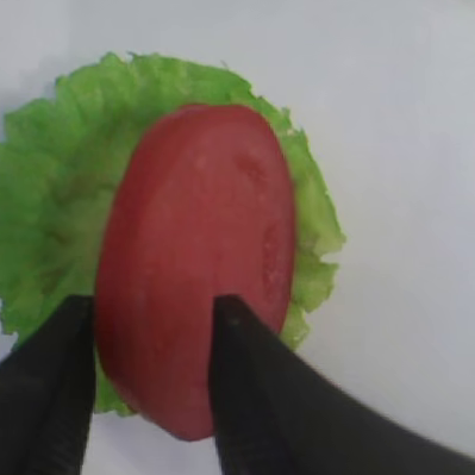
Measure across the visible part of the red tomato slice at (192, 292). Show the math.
True size ~ 7.0 cm
Opposite edges: (170, 434), (221, 106)
Size in the image = sqrt((221 - 170)**2 + (434 - 106)**2) = 332 px
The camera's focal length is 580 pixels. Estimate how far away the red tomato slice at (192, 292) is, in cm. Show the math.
Depth = focal length * true size / size in the image = 580 * 7.0 / 332 = 12.2 cm
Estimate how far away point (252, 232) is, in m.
0.127
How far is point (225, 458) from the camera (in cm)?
10.5
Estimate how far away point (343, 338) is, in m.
0.198
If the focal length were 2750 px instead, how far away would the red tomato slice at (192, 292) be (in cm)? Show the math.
Depth = focal length * true size / size in the image = 2750 * 7.0 / 332 = 58.0 cm
